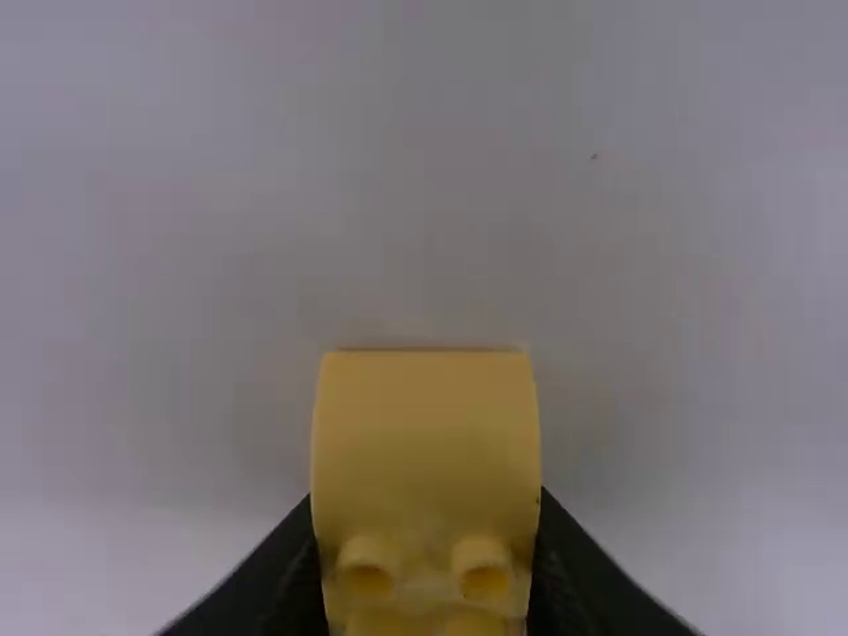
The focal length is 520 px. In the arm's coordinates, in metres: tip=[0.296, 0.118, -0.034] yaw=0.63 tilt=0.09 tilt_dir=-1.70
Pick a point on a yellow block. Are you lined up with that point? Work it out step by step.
Yellow block: pixel (424, 445)
Going straight down, the gripper lands at: (429, 514)
Gap right in the image ~ 0.001 m
Gap up in the image ~ 0.027 m
Image right, in the arm's axes = (cos(yaw), sin(yaw)) = (cos(0.63), sin(0.63)) = (0.808, 0.589)
Image up, in the arm's axes = (-sin(yaw), cos(yaw)) = (-0.589, 0.808)
Move = gap right * image right + gap up * image up = 0.001 * (0.808, 0.589) + 0.027 * (-0.589, 0.808) = (-0.015, 0.022) m
Goal = tip + move = (0.296, 0.118) + (-0.015, 0.022) = (0.281, 0.140) m
Length of the move = sqrt((-0.015)**2 + 0.022**2) = 0.027 m
Lined up (within 0.02 m)? 0.027 >= 0.02, so no
